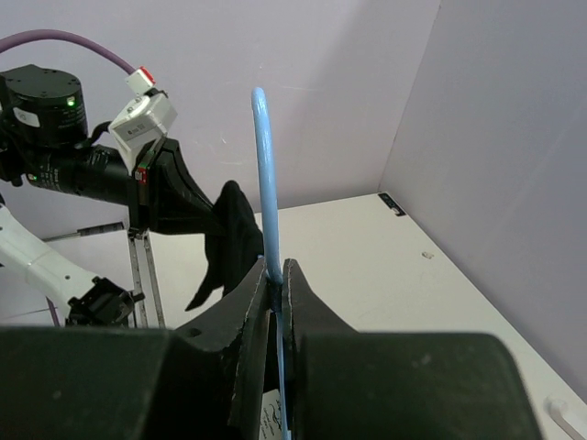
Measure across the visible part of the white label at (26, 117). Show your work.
Physical span ~ 2.2 cm
Endpoints: (15, 114), (38, 121)
Span in the image = sqrt((38 - 15)**2 + (121 - 114)**2) = 24 px
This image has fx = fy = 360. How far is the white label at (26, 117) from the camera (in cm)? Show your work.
Distance from the camera = focal length * physical span / span in the image = 360 * 2.2 / 24 = 33.0 cm
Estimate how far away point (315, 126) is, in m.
0.90
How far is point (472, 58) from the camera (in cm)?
77.0
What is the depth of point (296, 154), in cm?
93.1
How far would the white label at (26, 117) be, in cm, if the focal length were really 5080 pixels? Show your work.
Distance from the camera = focal length * physical span / span in the image = 5080 * 2.2 / 24 = 465.7 cm
